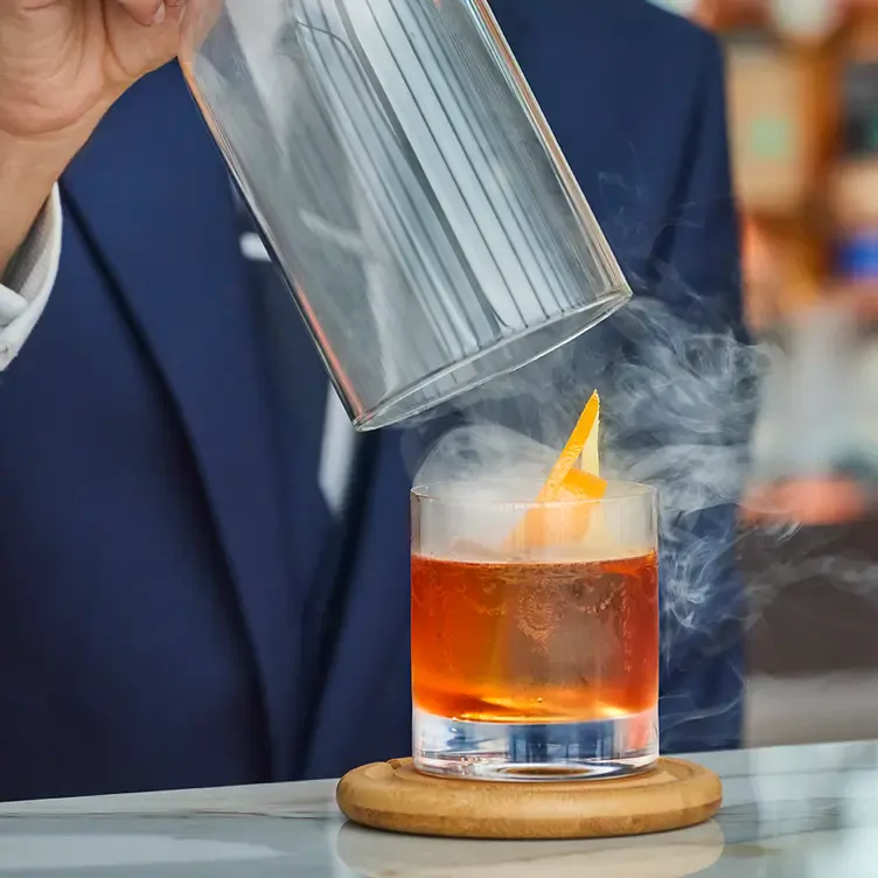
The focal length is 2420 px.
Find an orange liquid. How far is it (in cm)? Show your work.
Position in the image: (536, 639)
Edges: (412, 639), (657, 639)
Size in the image = 657 - 412 = 245 px
Actual size ≈ 8.2 cm
Distance = focal length × actual size / size in the image = 2420 × 8.2 / 245 = 81.0 cm
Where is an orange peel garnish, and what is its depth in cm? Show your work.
Position in the image: (562, 489)
Edges: (541, 546), (599, 397)
Size in the image = √((599 - 541)² + (546 - 397)²) = 160 px
Actual size ≈ 5.4 cm
Distance = focal length × actual size / size in the image = 2420 × 5.4 / 160 = 81.7 cm
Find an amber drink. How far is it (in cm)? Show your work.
Position in the image: (534, 632)
Edges: (527, 487), (543, 779)
Size in the image = √((543 - 527)² + (779 - 487)²) = 292 px
Actual size ≈ 9.8 cm
Distance = focal length × actual size / size in the image = 2420 × 9.8 / 292 = 81.2 cm
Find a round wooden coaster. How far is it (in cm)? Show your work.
Position in the image: (529, 801)
Edges: (340, 805), (722, 798)
Size in the image = √((722 - 340)² + (805 - 798)²) = 382 px
Actual size ≈ 12.5 cm
Distance = focal length × actual size / size in the image = 2420 × 12.5 / 382 = 79.2 cm
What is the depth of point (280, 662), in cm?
117.4
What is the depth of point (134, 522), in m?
1.181
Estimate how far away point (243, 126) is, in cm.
76.7
